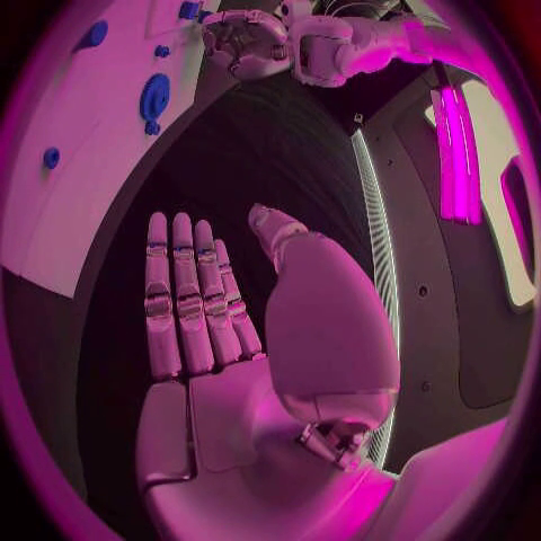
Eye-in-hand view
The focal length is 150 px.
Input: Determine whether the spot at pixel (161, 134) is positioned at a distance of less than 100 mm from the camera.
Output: Nope.
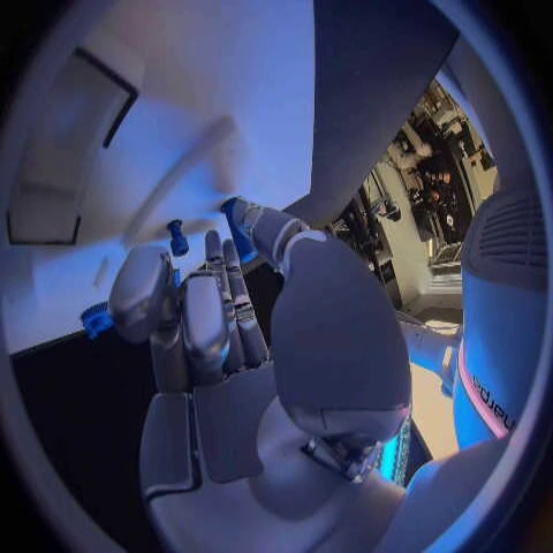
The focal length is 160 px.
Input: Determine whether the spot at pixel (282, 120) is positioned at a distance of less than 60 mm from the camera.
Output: Nope.
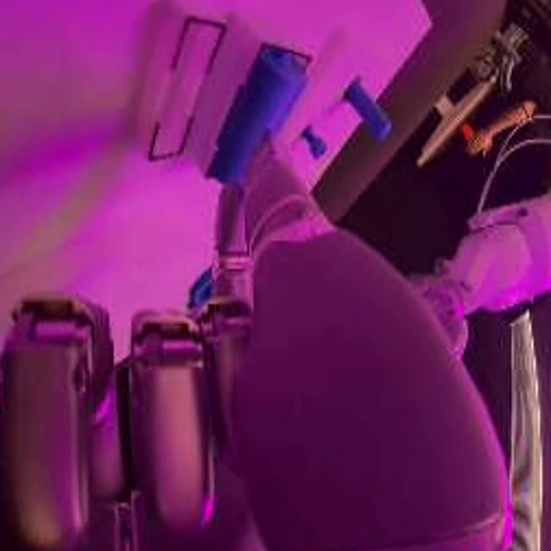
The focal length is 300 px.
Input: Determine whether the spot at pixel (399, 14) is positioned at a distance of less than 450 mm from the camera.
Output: Yep.
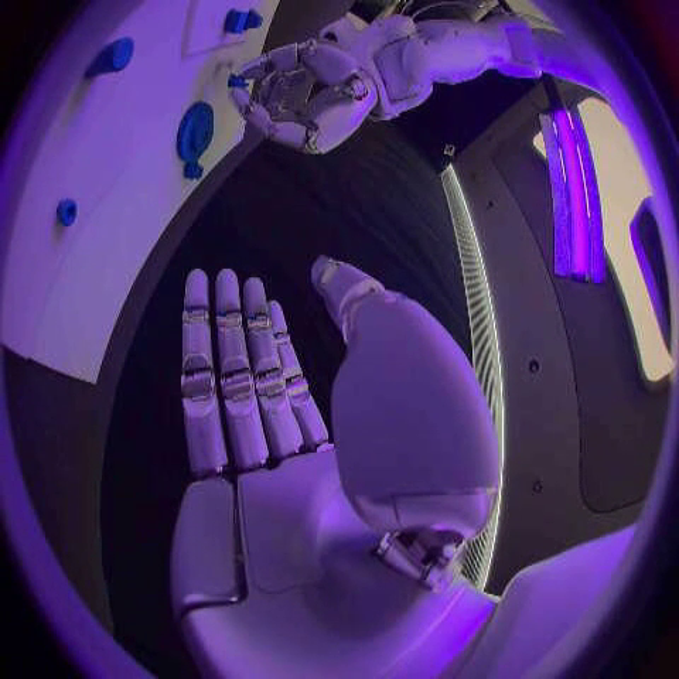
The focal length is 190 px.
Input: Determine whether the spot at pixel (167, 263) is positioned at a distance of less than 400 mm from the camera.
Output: Yep.
